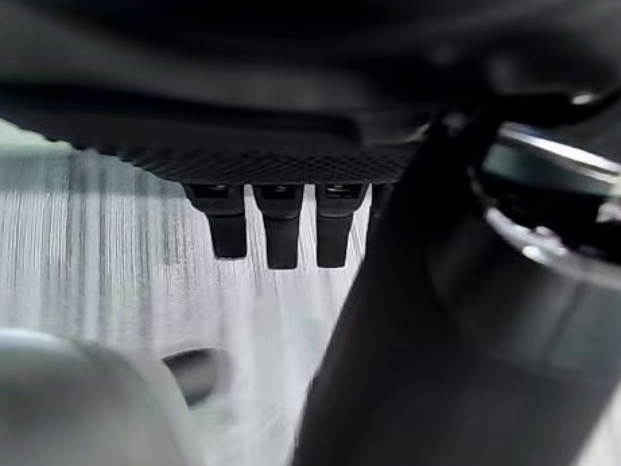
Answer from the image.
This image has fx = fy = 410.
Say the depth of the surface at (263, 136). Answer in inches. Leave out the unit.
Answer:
2.7
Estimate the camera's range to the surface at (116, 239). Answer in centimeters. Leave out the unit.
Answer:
61.7
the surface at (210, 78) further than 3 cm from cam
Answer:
yes
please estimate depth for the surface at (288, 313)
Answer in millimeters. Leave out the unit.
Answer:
610
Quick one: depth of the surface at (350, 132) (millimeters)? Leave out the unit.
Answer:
66
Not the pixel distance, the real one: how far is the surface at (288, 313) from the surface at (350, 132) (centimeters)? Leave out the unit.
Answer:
56.2
